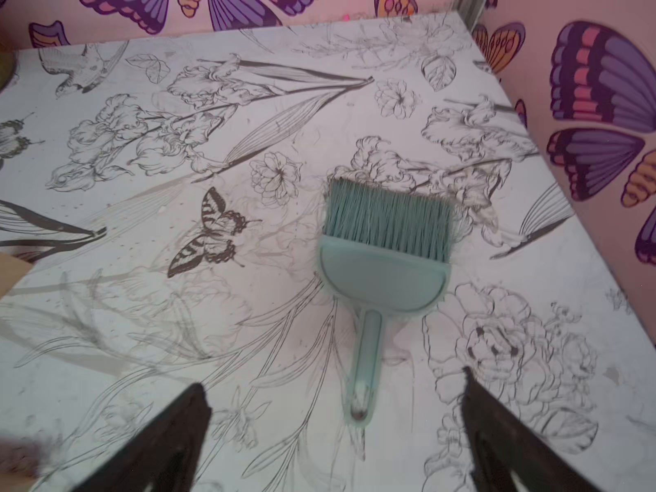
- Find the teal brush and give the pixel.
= (384,256)
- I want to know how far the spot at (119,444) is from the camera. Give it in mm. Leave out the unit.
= 203
